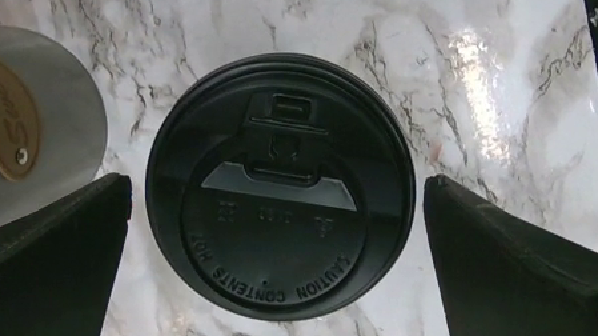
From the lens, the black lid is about 16 centimetres away.
